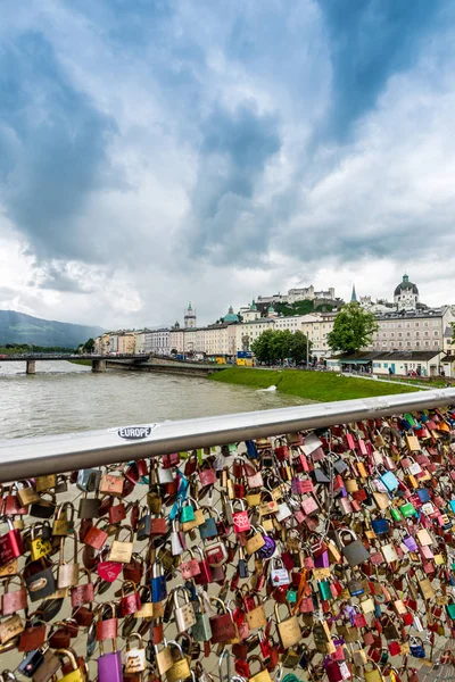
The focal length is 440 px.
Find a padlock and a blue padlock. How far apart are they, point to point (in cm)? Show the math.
Padlock: pixel (183, 610), depth ≈ 72.6 cm
Blue padlock: pixel (158, 584), depth ≈ 72.4 cm
Offset in the image plane ≈ 6.0 cm
Depth offset = 72.6 - 72.4 = 0.2 cm
Total distance = √(offset in the image plane² + depth offset²) = √(6.0² + 0.2²) = 6.0 cm
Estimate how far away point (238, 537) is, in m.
0.735
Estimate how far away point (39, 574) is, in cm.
71.0
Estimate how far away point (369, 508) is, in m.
0.771
